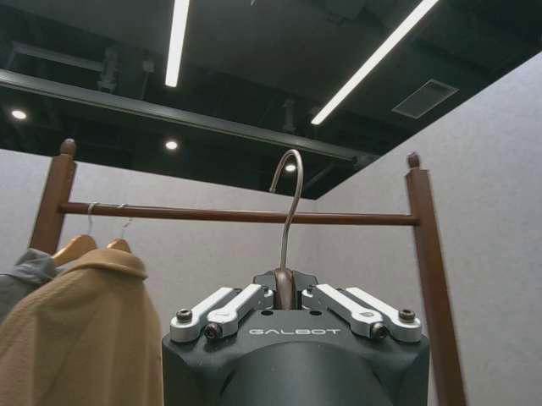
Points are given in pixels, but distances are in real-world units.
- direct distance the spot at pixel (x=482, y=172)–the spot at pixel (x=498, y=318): 1.9 feet
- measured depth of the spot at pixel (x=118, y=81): 13.5 feet
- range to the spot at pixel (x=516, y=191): 4.0 feet
